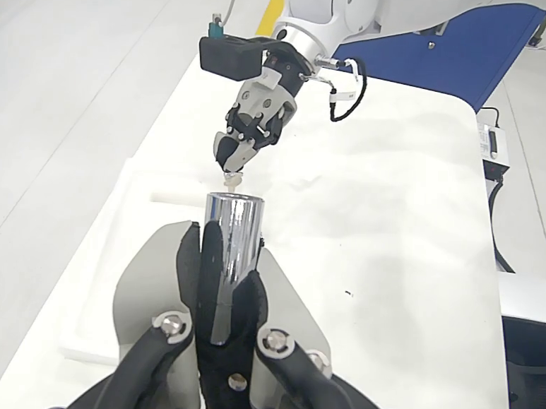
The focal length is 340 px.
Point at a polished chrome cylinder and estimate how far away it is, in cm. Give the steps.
Pixel: (234, 217)
Opposite edges: (222, 343), (236, 193)
Apparent size = √((236 - 222)² + (343 - 193)²) = 151 px
Actual size ≈ 5.2 cm
Distance from the camera = focal length · actual size / apparent size = 340 · 5.2 / 151 = 11.7 cm
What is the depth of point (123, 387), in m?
0.08
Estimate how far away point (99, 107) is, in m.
1.57
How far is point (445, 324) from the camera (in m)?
0.44
